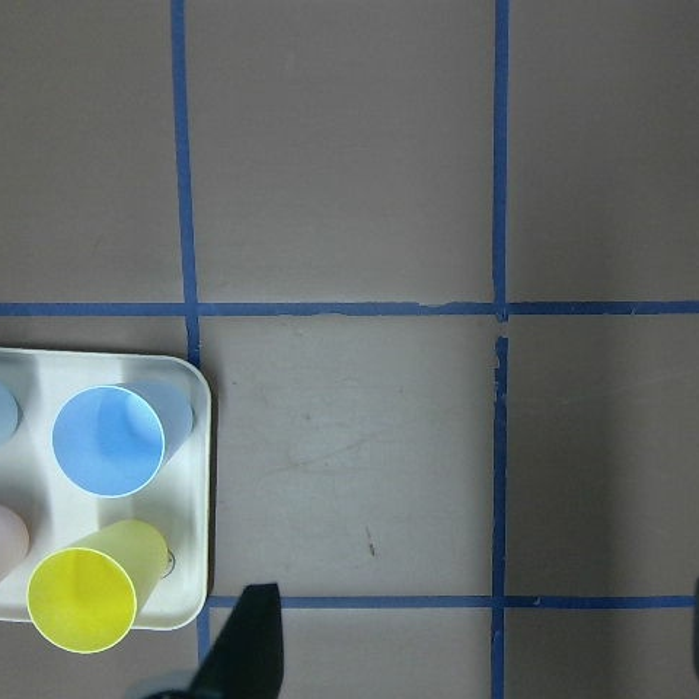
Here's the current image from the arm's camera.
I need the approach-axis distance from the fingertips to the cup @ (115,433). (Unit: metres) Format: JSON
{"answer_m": 0.34}
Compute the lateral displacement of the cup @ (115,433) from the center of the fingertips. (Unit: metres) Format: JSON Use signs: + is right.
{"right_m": -0.25}
